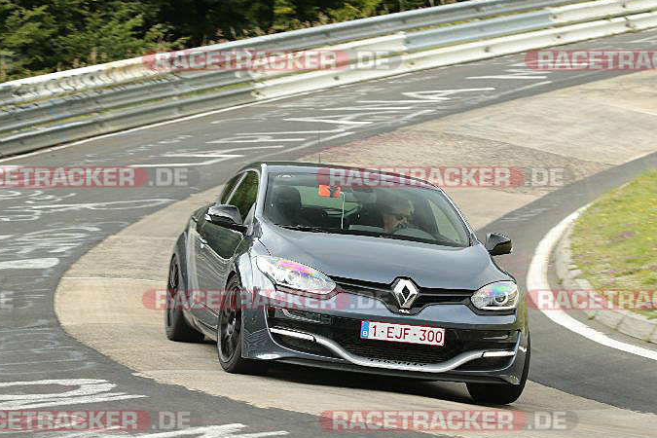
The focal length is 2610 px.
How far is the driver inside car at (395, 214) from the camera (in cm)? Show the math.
Endpoints: (396, 196), (396, 231)
True span: about 25.7 cm
Span in the image = 231 - 196 = 35 px
Depth = focal length * true span / span in the image = 2610 * 25.7 / 35 = 1916.5 cm
